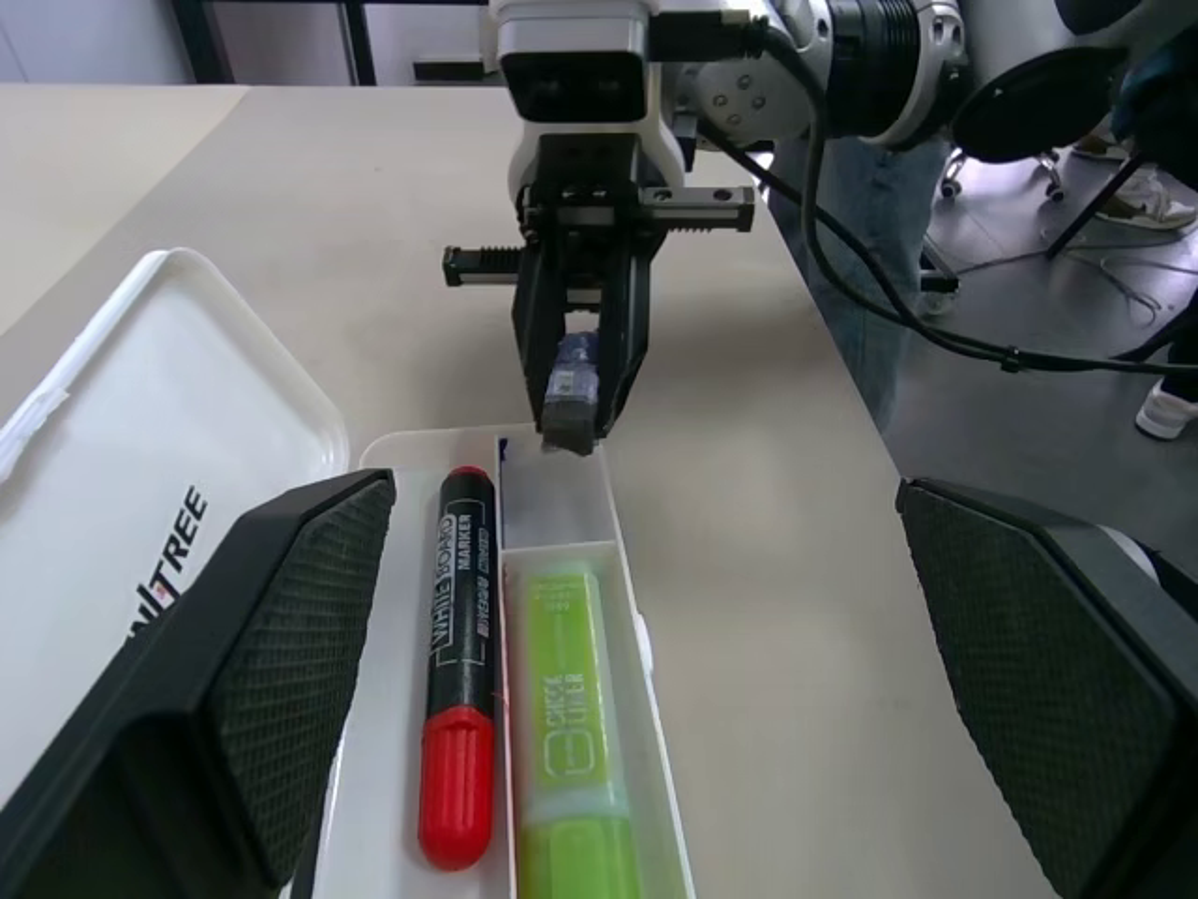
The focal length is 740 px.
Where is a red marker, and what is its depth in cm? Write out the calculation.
Location: (461, 695)
Opposite edges: (429, 667), (494, 669)
Apparent size = sqrt((494 - 429)**2 + (669 - 667)**2) = 65 px
Real size ~ 1.8 cm
Depth = focal length * real size / apparent size = 740 * 1.8 / 65 = 20.5 cm
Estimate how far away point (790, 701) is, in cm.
22.0
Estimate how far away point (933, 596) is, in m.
0.09
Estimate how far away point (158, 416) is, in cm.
18.3
